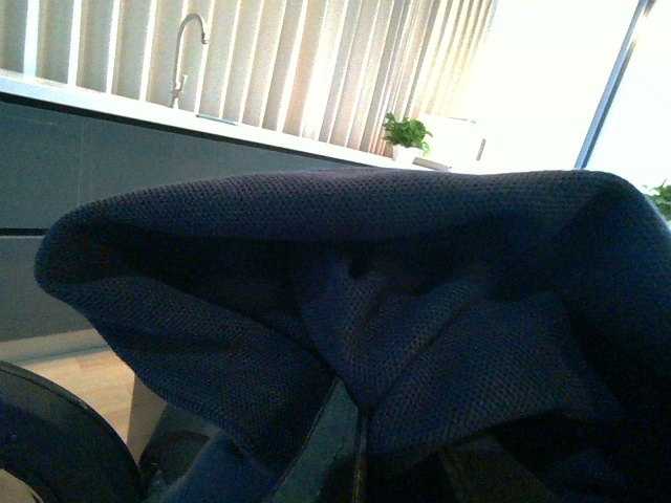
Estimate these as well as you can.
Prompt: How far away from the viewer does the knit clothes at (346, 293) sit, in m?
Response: ~0.078m

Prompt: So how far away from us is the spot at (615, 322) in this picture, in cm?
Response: ~7.1cm

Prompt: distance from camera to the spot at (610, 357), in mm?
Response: ~74mm

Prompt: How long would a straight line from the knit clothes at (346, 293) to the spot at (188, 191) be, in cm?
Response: ~3.3cm

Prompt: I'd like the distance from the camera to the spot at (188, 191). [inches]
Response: ~2.7in

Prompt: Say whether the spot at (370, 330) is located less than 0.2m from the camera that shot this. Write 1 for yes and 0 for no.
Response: 1

